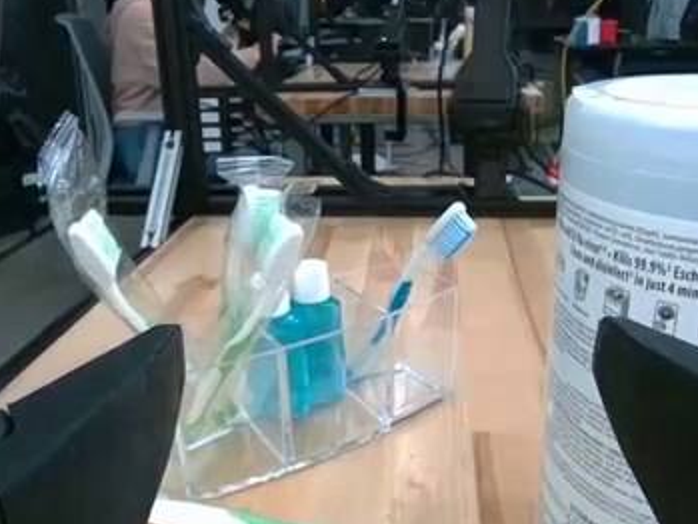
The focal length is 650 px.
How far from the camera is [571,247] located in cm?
21.6

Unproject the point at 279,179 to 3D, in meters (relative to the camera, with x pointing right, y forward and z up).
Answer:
(-0.029, 0.272, 0.035)

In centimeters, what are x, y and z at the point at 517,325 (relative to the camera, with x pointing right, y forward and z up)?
(13.3, 51.9, -5.0)

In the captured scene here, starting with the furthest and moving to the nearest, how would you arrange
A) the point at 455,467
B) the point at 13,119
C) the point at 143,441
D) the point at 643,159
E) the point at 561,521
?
the point at 13,119, the point at 455,467, the point at 561,521, the point at 643,159, the point at 143,441

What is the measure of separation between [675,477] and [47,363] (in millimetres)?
476

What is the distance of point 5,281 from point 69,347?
2.807 metres

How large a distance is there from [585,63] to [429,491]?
428.6 centimetres

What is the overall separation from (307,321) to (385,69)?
1664mm

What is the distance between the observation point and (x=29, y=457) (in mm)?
65

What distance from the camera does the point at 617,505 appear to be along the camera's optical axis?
0.723 ft

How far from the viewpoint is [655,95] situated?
0.195m

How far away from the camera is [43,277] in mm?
3002

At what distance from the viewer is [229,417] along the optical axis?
0.401 meters

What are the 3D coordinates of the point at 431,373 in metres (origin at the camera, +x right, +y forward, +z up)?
(0.057, 0.456, -0.077)

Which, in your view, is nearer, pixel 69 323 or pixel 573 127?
pixel 573 127

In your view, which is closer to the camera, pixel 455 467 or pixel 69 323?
pixel 455 467

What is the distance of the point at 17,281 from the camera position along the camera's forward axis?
295.6cm

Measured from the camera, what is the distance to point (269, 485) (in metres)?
0.356

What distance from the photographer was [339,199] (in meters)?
0.803

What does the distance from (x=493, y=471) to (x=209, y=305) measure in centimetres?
30.2

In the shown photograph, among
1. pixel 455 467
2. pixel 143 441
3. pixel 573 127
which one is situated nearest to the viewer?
pixel 143 441

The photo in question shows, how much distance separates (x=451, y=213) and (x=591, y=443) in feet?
0.412

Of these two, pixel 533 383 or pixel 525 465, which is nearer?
pixel 525 465
